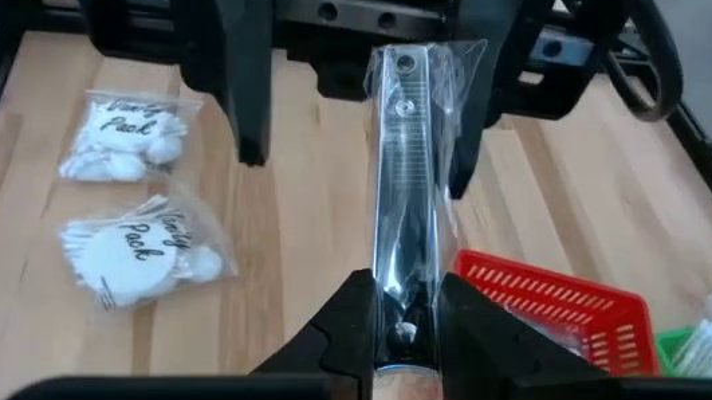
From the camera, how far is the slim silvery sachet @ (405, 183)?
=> 3.9 inches
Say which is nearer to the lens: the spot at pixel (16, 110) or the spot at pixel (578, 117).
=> the spot at pixel (16, 110)
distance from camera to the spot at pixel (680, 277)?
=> 16.3 inches
